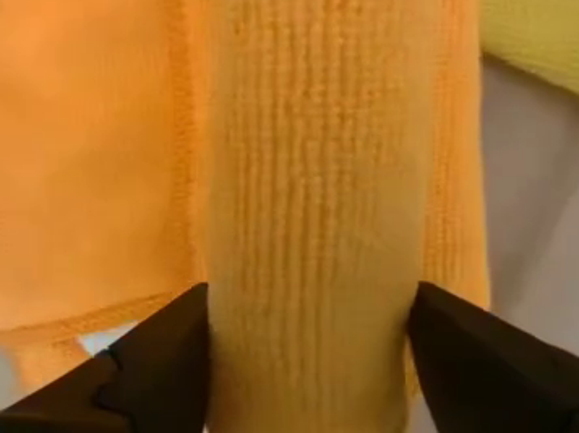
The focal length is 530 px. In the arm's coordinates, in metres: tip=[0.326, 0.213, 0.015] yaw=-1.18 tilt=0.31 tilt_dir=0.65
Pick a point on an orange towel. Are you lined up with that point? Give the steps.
Orange towel: at (310, 210)
Spot straight below the gripper: (323, 301)
Error right in the picture: about -0.002 m
Error up in the picture: about 0.020 m
Picture right, in the arm's axes = (cos(yaw), sin(yaw)) = (cos(-1.18), sin(-1.18)) = (0.381, -0.925)
Picture up, in the arm's axes = (-sin(yaw), cos(yaw)) = (0.925, 0.381)
Move = error right * picture right + error up * picture up = -0.002 * (0.381, -0.925) + 0.020 * (0.925, 0.381) = (0.018, 0.009) m
New position = tip + move = (0.326, 0.213) + (0.018, 0.009) = (0.344, 0.222) m
Length of the move = sqrt(0.018^2 + 0.009^2) = 0.02012 m
Lined up (within 0.02 m)? 0.02012 >= 0.02, so no
